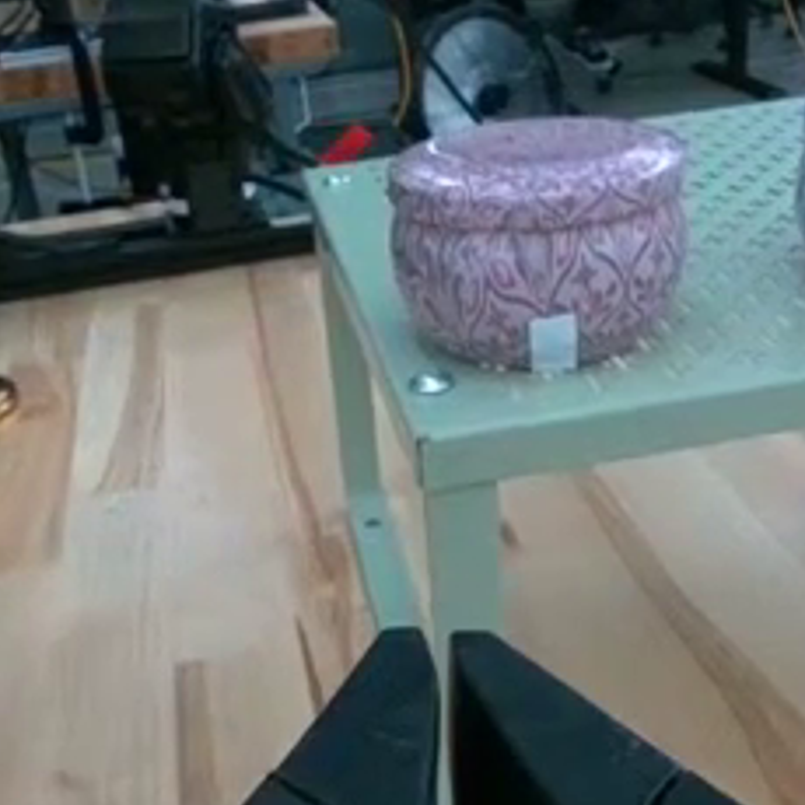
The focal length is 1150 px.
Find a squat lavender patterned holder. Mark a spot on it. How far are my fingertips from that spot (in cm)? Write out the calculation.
Where the fingertips would meet: pixel (458, 692), depth ≈ 10.9 cm
Squat lavender patterned holder: pixel (540, 201), depth ≈ 21.4 cm
Forward = object depth − fingertip depth = 21.4 − 10.9 = 10.5 cm
Right of the fingertips ≈ 2.6 cm
Down from the fingertips ≈ -7.4 cm
Total distance = √(forward² + right² + down²) = √(10.5² + 2.6² + (-7.4)²) = 13.1 cm
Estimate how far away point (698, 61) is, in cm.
359.6
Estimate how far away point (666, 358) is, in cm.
23.9
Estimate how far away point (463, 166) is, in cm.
23.3
